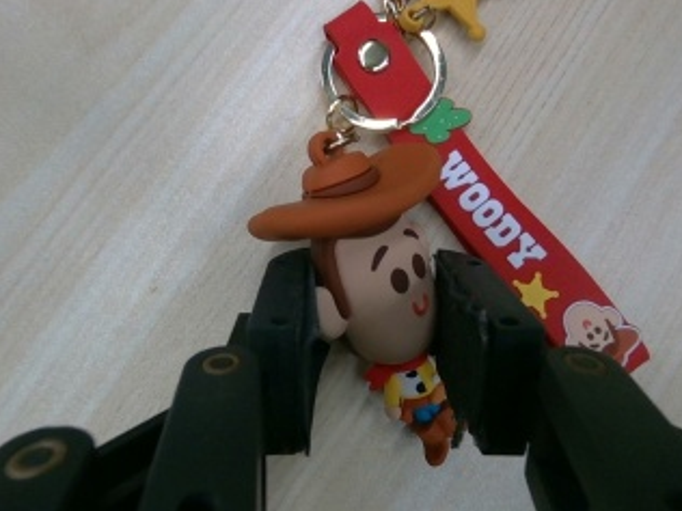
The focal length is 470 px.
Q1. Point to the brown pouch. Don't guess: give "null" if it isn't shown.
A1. null

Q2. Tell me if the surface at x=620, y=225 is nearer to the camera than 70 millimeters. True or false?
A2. False.

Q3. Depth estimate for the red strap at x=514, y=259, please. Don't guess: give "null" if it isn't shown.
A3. 107 millimeters.

